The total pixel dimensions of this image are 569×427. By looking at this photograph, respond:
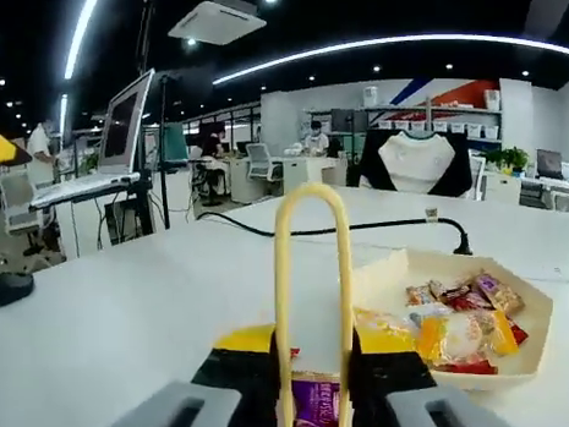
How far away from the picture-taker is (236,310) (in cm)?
24.1

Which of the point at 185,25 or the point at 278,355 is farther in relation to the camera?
the point at 185,25

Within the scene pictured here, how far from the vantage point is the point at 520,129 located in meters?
2.780

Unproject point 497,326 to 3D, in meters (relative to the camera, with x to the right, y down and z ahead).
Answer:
(0.139, 0.077, 0.115)

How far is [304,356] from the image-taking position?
176mm

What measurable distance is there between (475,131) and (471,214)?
4.185 metres

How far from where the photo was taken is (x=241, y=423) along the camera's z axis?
0.160ft

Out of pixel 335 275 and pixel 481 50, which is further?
pixel 481 50

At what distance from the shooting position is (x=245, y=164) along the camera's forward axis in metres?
3.941

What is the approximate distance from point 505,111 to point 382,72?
2.576 meters

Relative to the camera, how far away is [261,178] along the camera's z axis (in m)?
3.805

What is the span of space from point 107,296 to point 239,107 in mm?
5966

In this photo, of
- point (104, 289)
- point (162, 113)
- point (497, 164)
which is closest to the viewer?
point (104, 289)

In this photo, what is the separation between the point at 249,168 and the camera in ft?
12.837

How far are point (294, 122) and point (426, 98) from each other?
2.997m

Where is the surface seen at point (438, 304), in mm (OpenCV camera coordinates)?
(139, 85, 195)

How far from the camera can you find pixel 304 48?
361.9 centimetres

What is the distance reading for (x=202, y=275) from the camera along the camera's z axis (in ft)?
1.031

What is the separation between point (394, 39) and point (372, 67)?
1.778 meters

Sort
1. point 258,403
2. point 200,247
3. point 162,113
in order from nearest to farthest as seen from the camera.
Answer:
1. point 258,403
2. point 200,247
3. point 162,113

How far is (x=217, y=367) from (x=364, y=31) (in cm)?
422.2

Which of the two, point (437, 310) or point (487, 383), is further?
point (437, 310)

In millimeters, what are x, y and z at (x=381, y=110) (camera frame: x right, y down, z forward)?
(1875, -2055, 4568)
